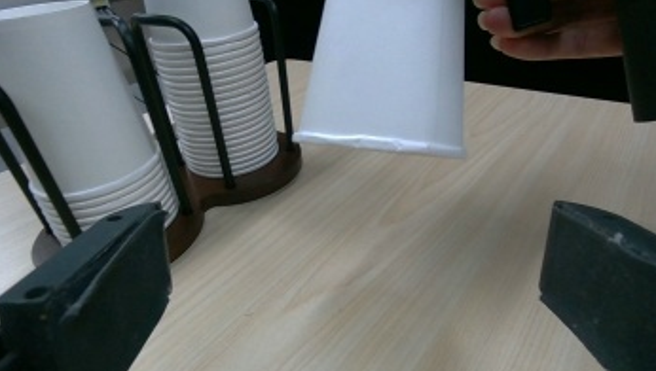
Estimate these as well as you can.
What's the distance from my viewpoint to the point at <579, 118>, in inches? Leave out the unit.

14.6

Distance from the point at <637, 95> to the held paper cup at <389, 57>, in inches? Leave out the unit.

4.6

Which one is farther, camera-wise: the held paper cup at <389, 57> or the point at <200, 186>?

point at <200, 186>

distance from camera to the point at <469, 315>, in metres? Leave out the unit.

0.199

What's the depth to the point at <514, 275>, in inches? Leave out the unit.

8.6

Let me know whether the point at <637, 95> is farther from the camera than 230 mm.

no

